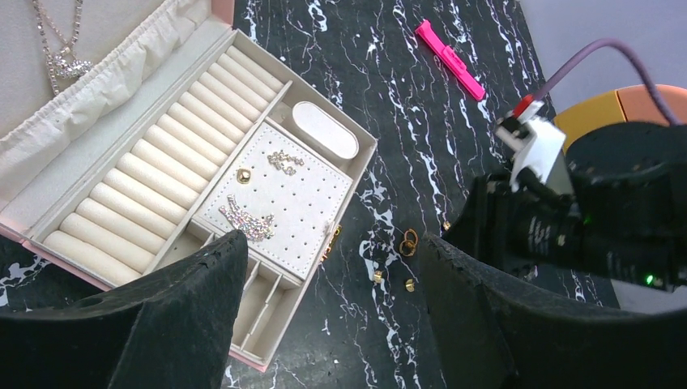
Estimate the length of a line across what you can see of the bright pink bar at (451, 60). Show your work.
Actual size ≈ 16.1 cm
Edges: (420, 24), (483, 97)
Size in the image = √((483 − 420)² + (97 − 24)²) = 96 px
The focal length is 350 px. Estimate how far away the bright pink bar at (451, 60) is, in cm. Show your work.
Distance = focal length × actual size / size in the image = 350 × 16.1 / 96 = 58.7 cm
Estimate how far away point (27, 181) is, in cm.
20.3
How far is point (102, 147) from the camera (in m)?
0.232
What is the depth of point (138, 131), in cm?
24.9
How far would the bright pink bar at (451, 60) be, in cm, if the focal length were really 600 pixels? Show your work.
Distance = focal length × actual size / size in the image = 600 × 16.1 / 96 = 100.6 cm
